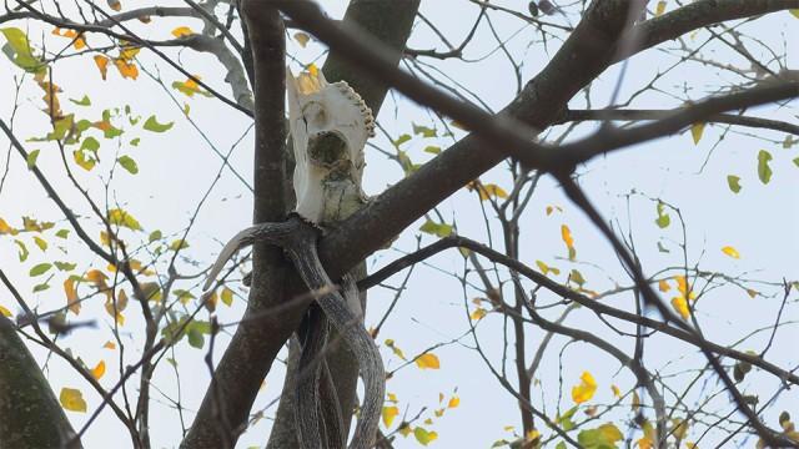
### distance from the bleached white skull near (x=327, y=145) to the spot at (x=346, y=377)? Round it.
approx. 0.4 m

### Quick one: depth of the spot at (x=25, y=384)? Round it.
approx. 1.9 m

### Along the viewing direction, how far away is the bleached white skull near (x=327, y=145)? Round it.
approx. 2.0 m

